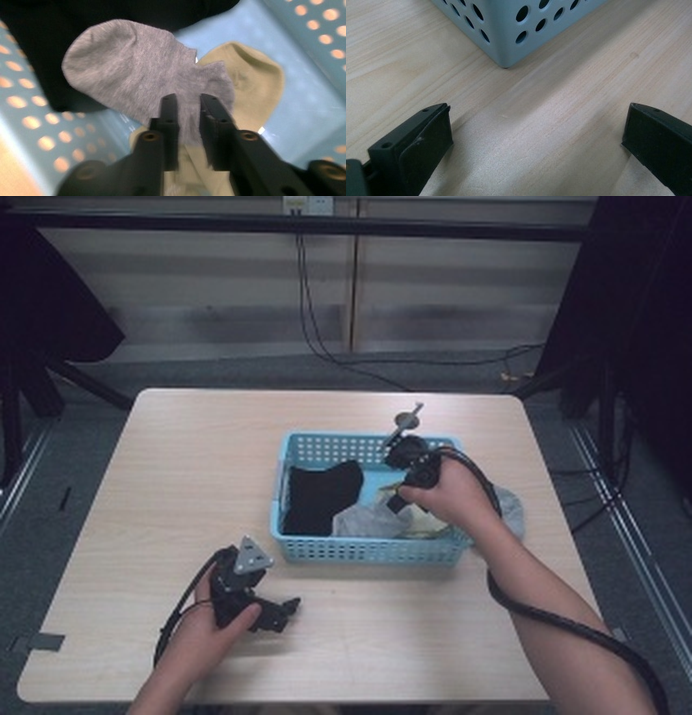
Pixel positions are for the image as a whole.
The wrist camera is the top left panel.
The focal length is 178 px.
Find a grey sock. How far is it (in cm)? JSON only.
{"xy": [135, 69], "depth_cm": 15.8}
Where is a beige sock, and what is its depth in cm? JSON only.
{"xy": [249, 82], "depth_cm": 15.4}
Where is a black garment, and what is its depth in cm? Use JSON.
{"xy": [41, 61], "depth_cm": 13.9}
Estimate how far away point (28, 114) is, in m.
0.11
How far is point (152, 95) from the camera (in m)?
0.15
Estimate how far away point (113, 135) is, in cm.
16.7
